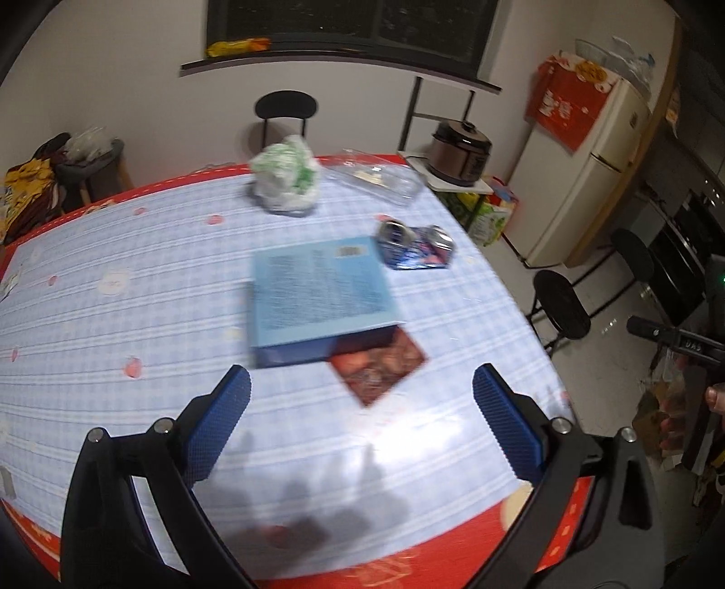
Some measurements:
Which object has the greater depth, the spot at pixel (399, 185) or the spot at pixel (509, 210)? the spot at pixel (509, 210)
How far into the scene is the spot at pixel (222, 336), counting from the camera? approximately 10.6 inches
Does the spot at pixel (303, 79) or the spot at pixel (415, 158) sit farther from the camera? the spot at pixel (415, 158)
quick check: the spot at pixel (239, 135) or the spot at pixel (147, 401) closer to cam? the spot at pixel (147, 401)
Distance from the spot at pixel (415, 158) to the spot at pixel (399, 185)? approximately 37.7 inches
